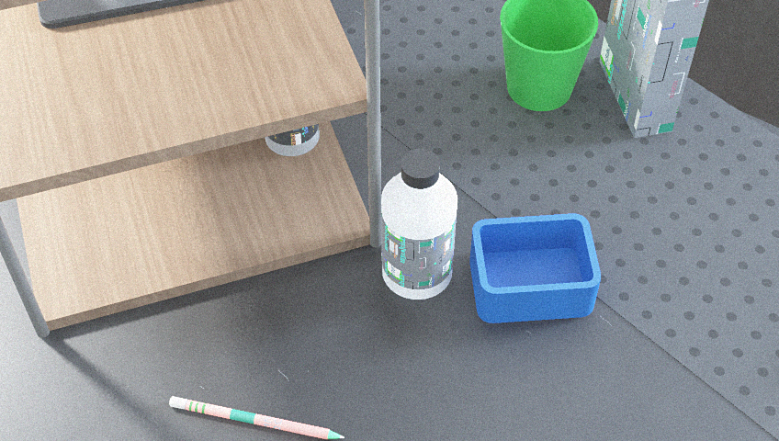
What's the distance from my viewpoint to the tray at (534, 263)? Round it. 102 cm
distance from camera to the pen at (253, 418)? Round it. 92 cm
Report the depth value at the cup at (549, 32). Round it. 114 cm
